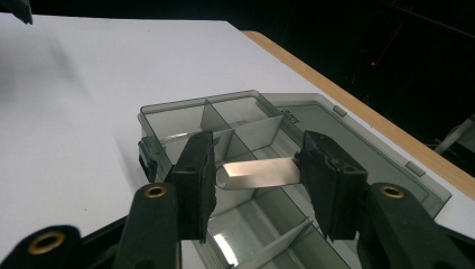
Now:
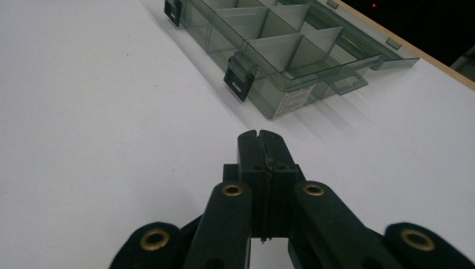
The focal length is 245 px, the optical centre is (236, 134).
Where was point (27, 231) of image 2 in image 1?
out of view
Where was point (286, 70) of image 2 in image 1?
[289, 249]
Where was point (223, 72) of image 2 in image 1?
[205, 267]
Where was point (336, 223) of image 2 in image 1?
on the gripper
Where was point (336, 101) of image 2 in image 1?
out of view
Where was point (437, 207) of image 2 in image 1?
out of view
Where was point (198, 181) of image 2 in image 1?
out of view
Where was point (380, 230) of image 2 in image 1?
out of view
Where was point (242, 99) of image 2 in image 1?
out of view
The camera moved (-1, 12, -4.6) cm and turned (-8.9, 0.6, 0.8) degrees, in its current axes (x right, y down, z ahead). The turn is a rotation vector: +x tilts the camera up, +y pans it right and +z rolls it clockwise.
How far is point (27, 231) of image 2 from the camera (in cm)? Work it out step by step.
In image 1: out of view, so can't triangulate
Depth by eye ≈ 11.1 cm
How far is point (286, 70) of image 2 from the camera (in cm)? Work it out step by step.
In image 1: (289, 249)
Lens distortion: small
With the camera's turn undone = (289, 249) rotated by (8.9, -0.6, -0.8) degrees = (285, 205)
Disparity in y = 205 − 70 = 135 px
Pixels from centre = 205 − 134 = 71 px
Depth = (focal length × move down − pixels from centre × move ahead) / disparity = (245 × 12 − 71 × (-4.6)) / 135 = (2940 − (-326.6)) / 135 = 3266.6 / 135 = 24.2 cm
